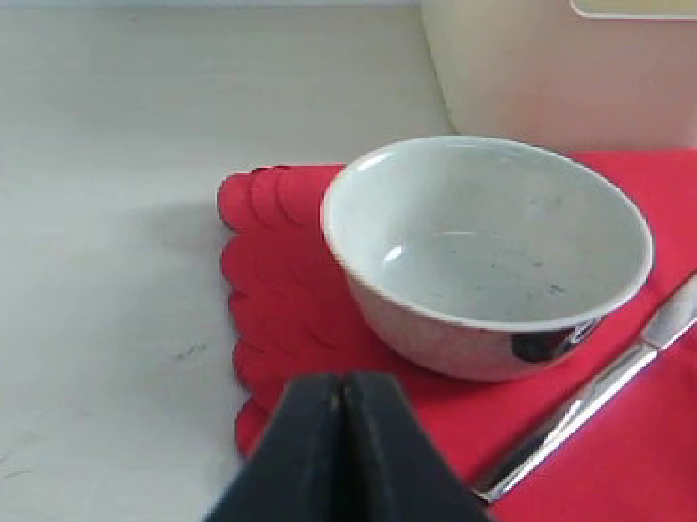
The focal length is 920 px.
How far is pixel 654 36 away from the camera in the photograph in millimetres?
429

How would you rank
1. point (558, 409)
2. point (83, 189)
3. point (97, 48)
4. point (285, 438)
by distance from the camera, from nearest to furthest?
point (285, 438), point (558, 409), point (83, 189), point (97, 48)

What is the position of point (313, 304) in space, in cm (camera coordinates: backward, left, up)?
(-38.5, 1.4, -1.8)

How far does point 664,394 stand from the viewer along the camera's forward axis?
0.35m

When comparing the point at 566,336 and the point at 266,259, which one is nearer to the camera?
the point at 566,336

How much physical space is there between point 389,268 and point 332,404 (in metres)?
0.29

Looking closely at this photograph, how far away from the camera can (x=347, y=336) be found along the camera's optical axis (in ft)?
1.22

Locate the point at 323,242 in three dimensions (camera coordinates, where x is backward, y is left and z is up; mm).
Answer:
(-413, 11, 8)

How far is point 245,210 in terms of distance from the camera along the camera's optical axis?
0.43 metres

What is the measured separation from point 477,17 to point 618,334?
0.17m

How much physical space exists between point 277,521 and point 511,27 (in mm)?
389

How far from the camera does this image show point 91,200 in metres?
0.45

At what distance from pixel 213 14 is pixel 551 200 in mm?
336

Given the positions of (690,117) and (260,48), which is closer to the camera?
(690,117)

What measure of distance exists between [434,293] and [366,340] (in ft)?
0.14

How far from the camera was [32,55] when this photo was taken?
571mm

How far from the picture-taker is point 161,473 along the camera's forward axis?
327 mm

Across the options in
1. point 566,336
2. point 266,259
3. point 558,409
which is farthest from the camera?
point 266,259

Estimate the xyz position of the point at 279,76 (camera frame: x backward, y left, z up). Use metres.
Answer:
(-0.561, 0.042, 0.113)

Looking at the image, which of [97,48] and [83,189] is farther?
[97,48]

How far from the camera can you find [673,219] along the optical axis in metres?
0.43

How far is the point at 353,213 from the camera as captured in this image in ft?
1.22

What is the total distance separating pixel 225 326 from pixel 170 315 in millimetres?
24
